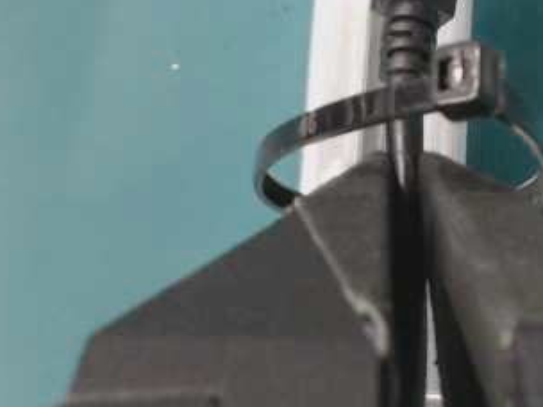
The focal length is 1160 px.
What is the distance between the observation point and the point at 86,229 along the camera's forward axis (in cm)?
23.6

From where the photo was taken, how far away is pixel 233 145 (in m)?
0.24

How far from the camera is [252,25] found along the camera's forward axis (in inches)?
9.64

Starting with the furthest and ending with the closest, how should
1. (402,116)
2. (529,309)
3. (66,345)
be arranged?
1. (66,345)
2. (402,116)
3. (529,309)

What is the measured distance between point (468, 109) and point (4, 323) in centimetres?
11.7

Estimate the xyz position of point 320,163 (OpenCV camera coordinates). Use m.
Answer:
(0.009, -0.007, 0.201)

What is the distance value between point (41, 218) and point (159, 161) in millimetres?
26

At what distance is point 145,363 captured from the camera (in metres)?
0.08

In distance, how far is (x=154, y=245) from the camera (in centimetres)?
23.4

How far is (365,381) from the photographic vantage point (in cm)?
7.4

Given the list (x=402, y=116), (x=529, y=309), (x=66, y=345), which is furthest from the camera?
(x=66, y=345)

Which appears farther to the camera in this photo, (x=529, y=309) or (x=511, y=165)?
(x=511, y=165)

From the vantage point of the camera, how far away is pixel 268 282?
9.3cm

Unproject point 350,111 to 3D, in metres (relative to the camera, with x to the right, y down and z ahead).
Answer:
(0.011, -0.013, 0.162)

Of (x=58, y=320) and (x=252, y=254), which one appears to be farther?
(x=58, y=320)

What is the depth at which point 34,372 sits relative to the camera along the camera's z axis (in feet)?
0.75

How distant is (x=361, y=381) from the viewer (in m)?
0.07

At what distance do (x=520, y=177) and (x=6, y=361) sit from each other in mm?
108

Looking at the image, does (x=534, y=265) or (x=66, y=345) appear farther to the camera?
(x=66, y=345)

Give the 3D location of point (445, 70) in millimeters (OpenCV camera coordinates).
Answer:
(23, -18, 153)

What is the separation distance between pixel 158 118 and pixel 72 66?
0.02 metres

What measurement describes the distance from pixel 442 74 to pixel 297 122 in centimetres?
2.5

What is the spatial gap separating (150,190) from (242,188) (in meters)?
0.02
